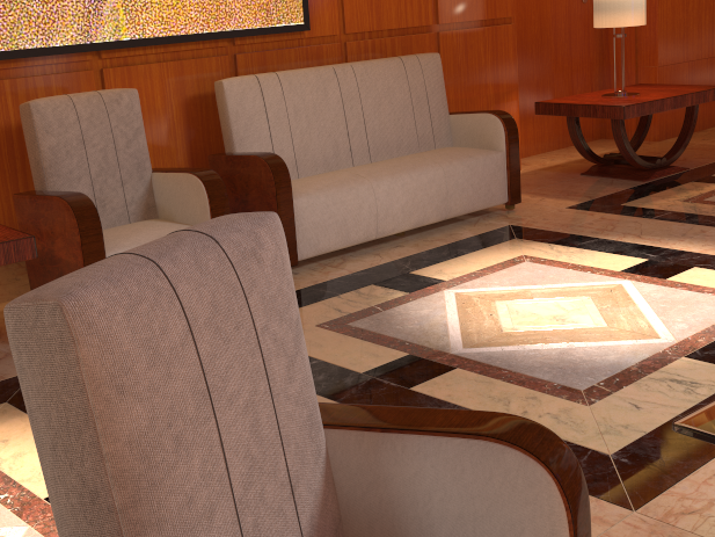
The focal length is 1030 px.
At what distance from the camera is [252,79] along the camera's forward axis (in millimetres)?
5266

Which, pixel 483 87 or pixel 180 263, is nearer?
pixel 180 263

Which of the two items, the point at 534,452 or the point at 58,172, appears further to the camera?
the point at 58,172

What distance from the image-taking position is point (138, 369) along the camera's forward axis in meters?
1.37

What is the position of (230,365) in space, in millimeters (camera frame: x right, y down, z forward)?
(-188, 143, 1526)

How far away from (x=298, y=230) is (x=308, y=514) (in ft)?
11.1

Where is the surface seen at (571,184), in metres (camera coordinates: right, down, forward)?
(1.40, -0.55, 6.70)

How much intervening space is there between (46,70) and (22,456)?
2284 mm

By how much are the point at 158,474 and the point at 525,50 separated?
678 cm

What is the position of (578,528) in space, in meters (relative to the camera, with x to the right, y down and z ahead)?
(0.36, 0.42, 1.67)

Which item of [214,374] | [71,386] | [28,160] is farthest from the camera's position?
[28,160]

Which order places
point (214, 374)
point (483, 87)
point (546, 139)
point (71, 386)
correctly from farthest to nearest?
1. point (546, 139)
2. point (483, 87)
3. point (214, 374)
4. point (71, 386)

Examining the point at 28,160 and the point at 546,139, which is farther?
the point at 546,139

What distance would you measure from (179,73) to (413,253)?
153 centimetres

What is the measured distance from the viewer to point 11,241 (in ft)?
12.1

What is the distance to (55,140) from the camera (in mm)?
4412

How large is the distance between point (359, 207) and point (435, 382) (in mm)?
1843

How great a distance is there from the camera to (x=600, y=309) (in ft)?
13.7

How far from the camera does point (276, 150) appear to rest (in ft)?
17.5

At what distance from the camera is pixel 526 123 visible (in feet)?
25.7

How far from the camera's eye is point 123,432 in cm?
135

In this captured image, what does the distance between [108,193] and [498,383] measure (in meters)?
2.05

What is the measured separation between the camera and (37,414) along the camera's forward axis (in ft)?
4.42
